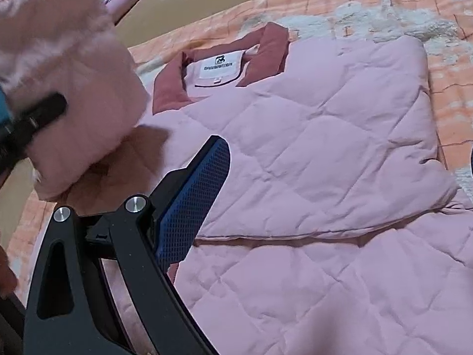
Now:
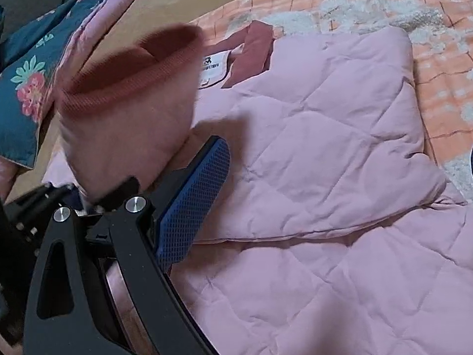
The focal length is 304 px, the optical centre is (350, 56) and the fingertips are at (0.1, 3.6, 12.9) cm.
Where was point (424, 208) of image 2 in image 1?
[436, 212]
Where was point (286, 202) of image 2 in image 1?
[303, 202]
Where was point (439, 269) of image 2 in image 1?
[449, 270]
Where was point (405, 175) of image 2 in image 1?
[419, 179]
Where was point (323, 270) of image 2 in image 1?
[335, 269]
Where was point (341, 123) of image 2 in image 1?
[359, 128]
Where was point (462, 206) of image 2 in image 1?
[472, 212]
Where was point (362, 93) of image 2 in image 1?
[381, 100]
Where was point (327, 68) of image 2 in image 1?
[345, 74]
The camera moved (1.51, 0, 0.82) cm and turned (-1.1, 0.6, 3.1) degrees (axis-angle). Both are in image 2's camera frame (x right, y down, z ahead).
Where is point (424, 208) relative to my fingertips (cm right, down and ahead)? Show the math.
Same point in image 1: (436, 212)
Lens distortion: too large to triangulate
Depth ~ 19.0 cm
Right of the camera ~ 5.2 cm
Down from the camera ~ 10.7 cm
From the fingertips = (right, down, depth) - fingertips = (5.2, 10.7, 19.0) - (0.1, 3.6, 12.9) = (5.1, 7.1, 6.1) cm
Is that point where the fingertips would close? no
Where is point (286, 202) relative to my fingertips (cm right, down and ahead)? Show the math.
Same point in image 1: (303, 202)
Lens distortion: too large to triangulate
Depth ~ 20.9 cm
Right of the camera ~ -4.8 cm
Down from the camera ~ 11.1 cm
From the fingertips = (right, down, depth) - fingertips = (-4.8, 11.1, 20.9) - (0.1, 3.6, 12.9) = (-4.9, 7.5, 8.0) cm
Is that point where the fingertips would close? no
